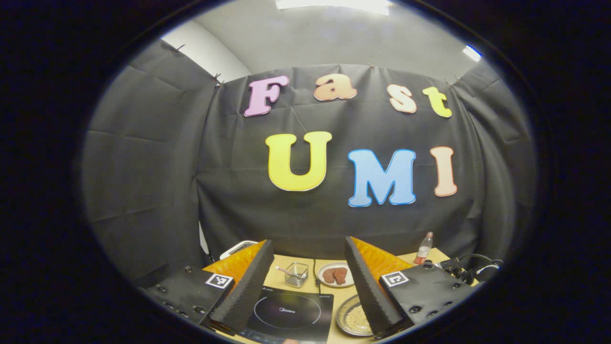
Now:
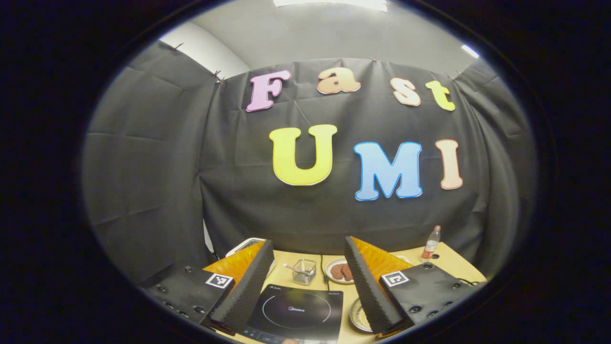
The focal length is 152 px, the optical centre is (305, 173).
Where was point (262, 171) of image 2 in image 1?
[257, 176]
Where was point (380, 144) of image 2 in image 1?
[374, 151]
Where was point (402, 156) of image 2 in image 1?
[395, 163]
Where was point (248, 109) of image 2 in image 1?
[246, 114]
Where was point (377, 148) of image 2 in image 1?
[371, 155]
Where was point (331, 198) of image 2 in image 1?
[325, 204]
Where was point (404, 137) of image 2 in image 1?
[399, 145]
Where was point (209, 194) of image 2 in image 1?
[206, 196]
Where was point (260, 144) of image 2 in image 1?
[257, 149]
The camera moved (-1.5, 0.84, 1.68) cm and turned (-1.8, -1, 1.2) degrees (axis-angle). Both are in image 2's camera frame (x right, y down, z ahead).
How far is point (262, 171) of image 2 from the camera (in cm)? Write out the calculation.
Match in image 1: (257, 176)
Lens distortion: small
Corrected for the turn = (257, 176) rotated by (1.8, 1, -1.2) degrees = (260, 172)
Parallax in x = 260 - 262 = -2 px, too small to triangulate
Depth ≈ 80.9 cm
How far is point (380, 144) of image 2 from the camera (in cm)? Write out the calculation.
Match in image 1: (374, 151)
Lens distortion: too large to triangulate
Depth ≈ 71.1 cm
